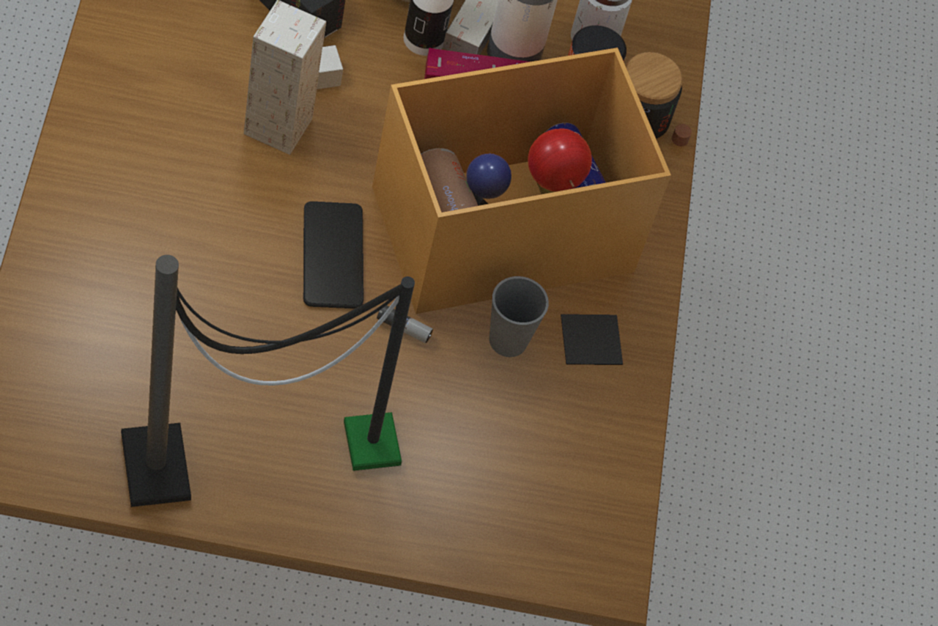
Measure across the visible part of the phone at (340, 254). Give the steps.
Physical size ≈ 7.6 cm
Edges: (303, 254), (363, 254)
Size in pixels = 363 - 303 = 60 px
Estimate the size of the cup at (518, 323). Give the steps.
Physical size ≈ 10.2 cm
Edges: (516, 355), (522, 277)
Size in pixels = √((522 - 516)² + (355 - 277)²) = 78 px
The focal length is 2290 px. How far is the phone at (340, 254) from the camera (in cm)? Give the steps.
Distance = focal length × physical size / size in pixels = 2290 × 7.6 / 60 = 290.1 cm
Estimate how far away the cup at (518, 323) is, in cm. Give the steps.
Distance = focal length × physical size / size in pixels = 2290 × 10.2 / 78 = 299.5 cm
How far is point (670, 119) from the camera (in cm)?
307.8
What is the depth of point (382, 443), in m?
2.782
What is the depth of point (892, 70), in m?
4.154
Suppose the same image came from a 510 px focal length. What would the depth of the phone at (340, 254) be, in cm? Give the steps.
Distance = focal length × physical size / size in pixels = 510 × 7.6 / 60 = 64.6 cm
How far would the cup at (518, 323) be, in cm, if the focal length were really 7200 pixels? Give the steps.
Distance = focal length × physical size / size in pixels = 7200 × 10.2 / 78 = 941.5 cm
